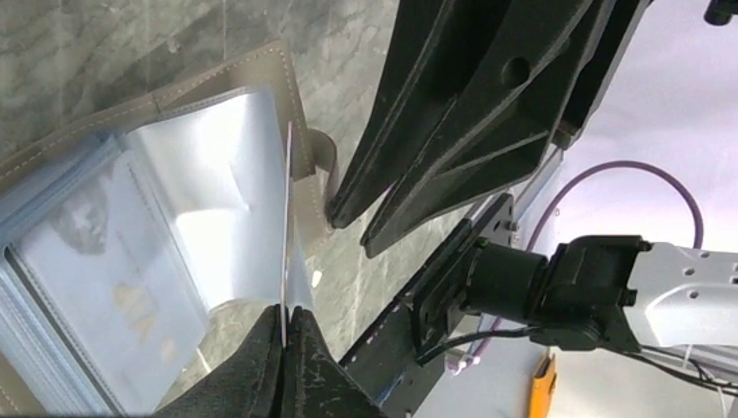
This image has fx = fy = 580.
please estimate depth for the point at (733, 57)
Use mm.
~612 mm.
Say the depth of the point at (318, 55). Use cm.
~30.3 cm.
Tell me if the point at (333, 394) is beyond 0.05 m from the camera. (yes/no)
Yes.
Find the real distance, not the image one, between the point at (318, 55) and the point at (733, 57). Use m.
~0.496 m.
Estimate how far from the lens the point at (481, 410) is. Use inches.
~27.1 in.
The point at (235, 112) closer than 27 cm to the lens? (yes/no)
Yes.
